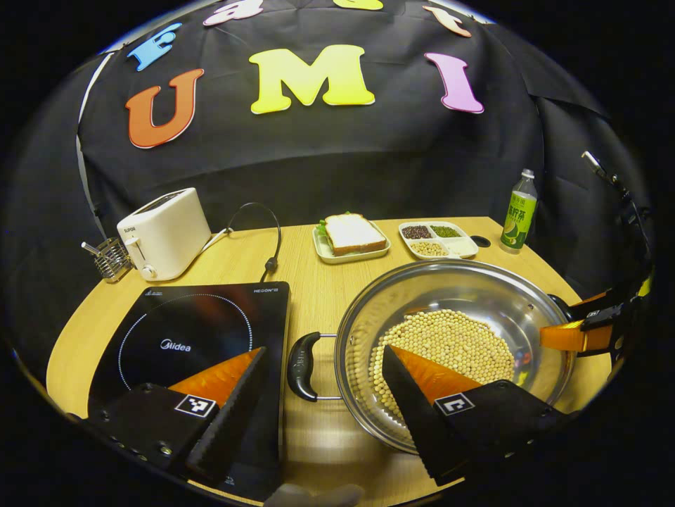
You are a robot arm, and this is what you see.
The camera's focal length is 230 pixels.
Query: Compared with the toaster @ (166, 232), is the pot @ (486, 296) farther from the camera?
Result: No.
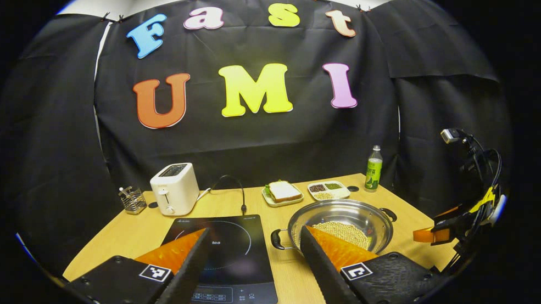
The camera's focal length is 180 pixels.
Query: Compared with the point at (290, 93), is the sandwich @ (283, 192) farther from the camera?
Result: No.
